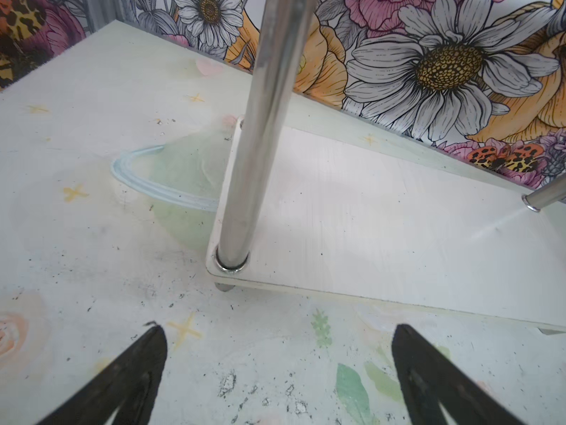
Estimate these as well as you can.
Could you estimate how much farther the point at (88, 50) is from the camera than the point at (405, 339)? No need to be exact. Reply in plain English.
The extra depth of the point at (88, 50) over the point at (405, 339) is 284 millimetres.

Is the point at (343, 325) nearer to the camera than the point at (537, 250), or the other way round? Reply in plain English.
Weighing the point at (537, 250) against the point at (343, 325) for camera distance, the nearer is the point at (343, 325).

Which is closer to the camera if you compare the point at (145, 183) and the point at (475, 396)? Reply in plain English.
Between the point at (145, 183) and the point at (475, 396), the one that comes first in depth is the point at (475, 396).

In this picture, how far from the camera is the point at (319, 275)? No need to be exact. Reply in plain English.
The camera sees the point at (319, 275) at a depth of 221 millimetres.

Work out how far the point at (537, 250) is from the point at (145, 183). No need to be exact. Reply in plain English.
From the point at (537, 250) to the point at (145, 183) it is 527 millimetres.

